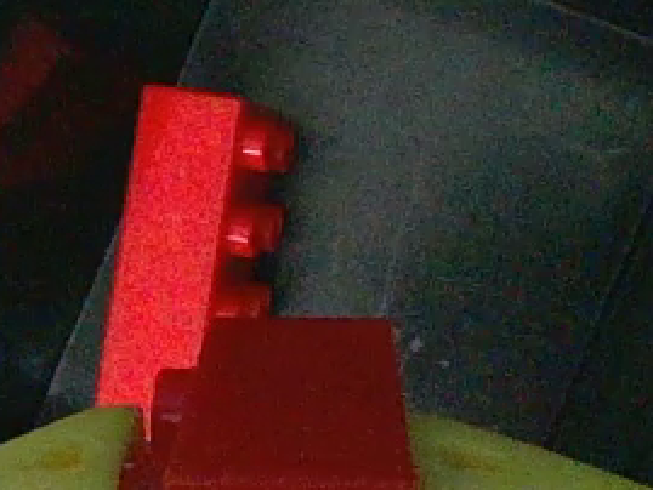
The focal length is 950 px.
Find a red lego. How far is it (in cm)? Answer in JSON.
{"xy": [197, 224], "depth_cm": 16.9}
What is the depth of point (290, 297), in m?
0.20
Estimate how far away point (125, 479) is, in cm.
7.5
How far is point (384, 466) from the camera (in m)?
0.07
